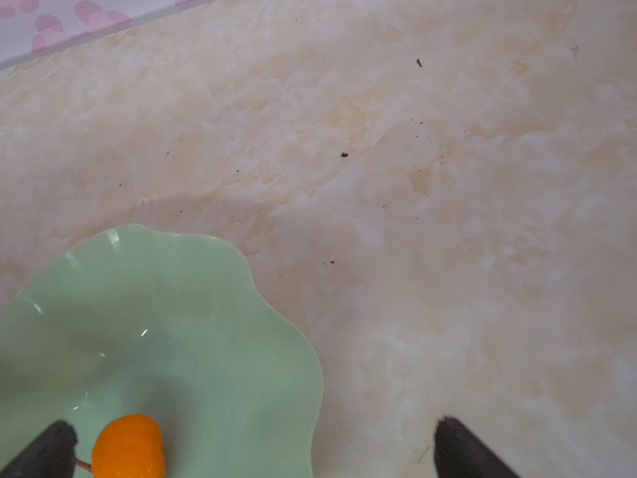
**I'd like the distance from the camera to pixel (x=496, y=176). Give it in inches. A rough figure will do.**
around 12in

**Which of these is closer to the viewer: pixel (x=181, y=66) or pixel (x=483, y=277)?**
pixel (x=483, y=277)

**Pixel (x=355, y=204) — depth (inches)? A rough figure will do.**
around 12in

**which one is more distant pixel (x=245, y=188) or pixel (x=388, y=472)**
pixel (x=245, y=188)

**Tell me the distance between pixel (x=54, y=18) and pixel (x=388, y=472). Give it in inches. A rough figure will do.**
around 21in

**How much distance separates the camera from pixel (x=54, y=18) (inches)? A rough figure will do.**
around 16in

